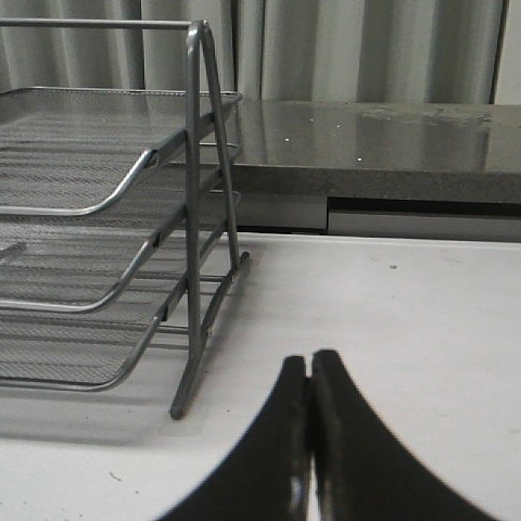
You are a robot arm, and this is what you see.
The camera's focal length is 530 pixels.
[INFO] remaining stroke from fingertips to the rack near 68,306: 0.202 m
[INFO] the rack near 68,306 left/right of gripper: left
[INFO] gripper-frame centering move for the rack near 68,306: 0.152 m to the left and 0.081 m down
